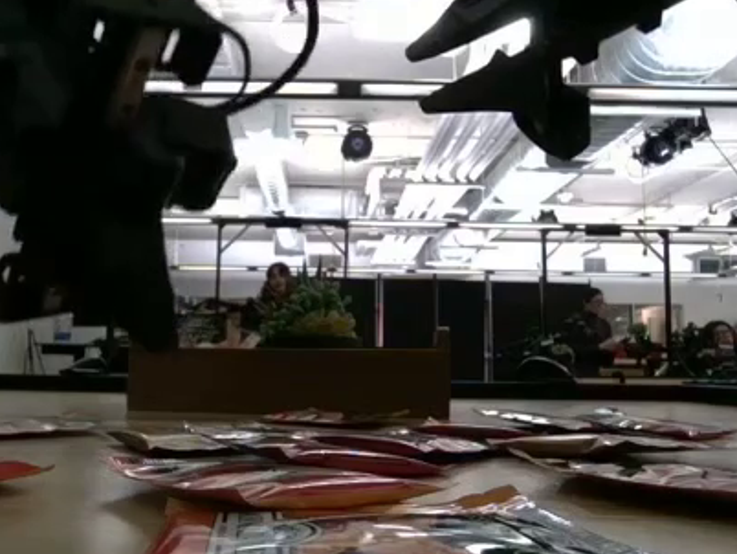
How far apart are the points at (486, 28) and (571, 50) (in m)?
0.07
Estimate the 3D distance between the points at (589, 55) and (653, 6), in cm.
4.2
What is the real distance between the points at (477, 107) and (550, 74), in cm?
5.9
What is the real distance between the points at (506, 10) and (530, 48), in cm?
7.7
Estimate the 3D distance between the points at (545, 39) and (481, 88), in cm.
5.8
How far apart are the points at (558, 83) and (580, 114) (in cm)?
2.7
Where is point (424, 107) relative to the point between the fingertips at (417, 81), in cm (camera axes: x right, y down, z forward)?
0.6, 1.2, 1.0
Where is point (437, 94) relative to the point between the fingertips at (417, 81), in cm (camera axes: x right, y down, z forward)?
1.5, 0.3, 1.3
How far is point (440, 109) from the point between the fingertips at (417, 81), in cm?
2.4
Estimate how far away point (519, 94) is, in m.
0.37
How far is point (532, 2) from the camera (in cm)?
32.4
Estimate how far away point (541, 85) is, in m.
0.36
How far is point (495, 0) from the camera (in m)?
0.33
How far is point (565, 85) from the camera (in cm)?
40.3
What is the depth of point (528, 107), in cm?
37.6
